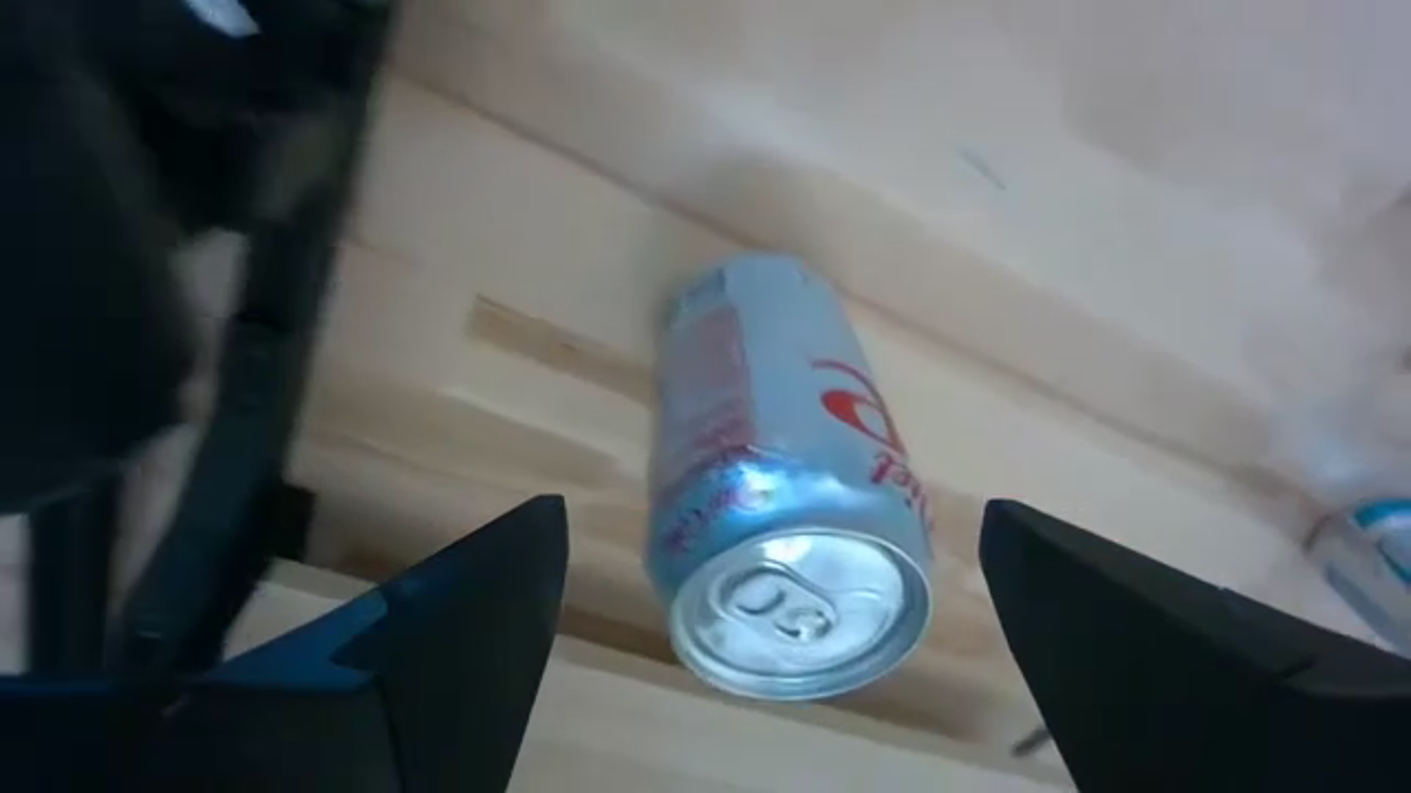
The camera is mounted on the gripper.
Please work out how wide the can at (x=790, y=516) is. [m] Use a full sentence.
For the can at (x=790, y=516), the width is 0.056 m.
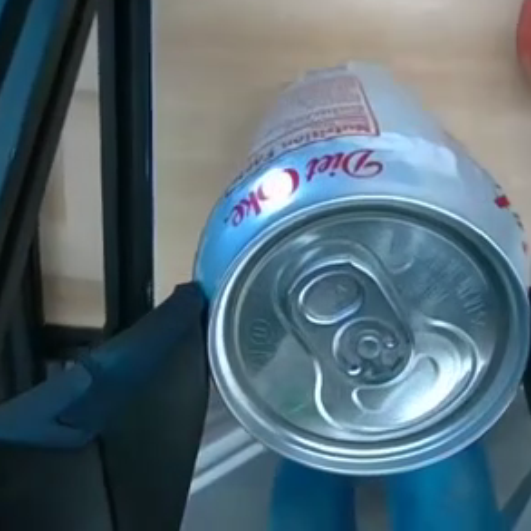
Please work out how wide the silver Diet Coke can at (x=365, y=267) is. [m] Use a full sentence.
For the silver Diet Coke can at (x=365, y=267), the width is 0.059 m.
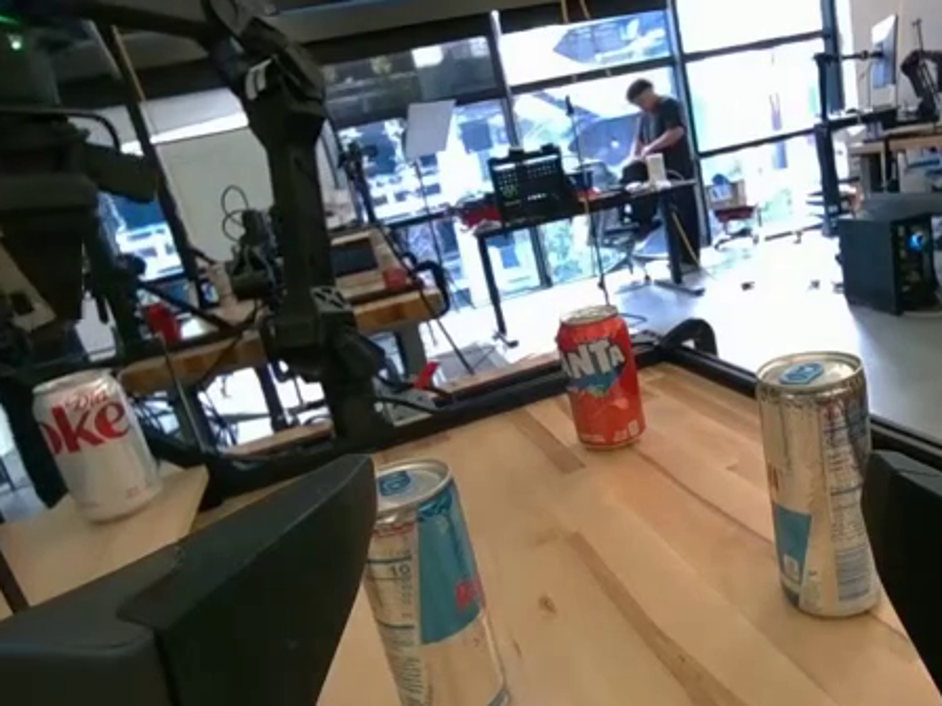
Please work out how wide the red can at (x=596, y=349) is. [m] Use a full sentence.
For the red can at (x=596, y=349), the width is 0.062 m.
